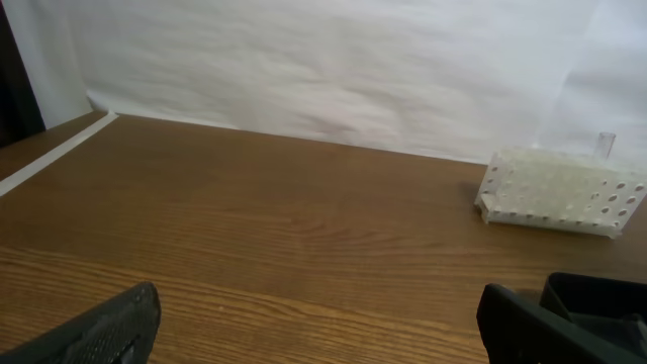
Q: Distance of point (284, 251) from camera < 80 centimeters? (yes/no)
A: yes
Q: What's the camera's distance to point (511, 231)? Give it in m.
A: about 0.438 meters
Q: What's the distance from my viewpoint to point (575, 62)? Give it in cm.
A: about 51.2 centimeters
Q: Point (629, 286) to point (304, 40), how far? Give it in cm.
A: about 52.4 centimeters
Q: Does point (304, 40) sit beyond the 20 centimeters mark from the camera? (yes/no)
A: yes
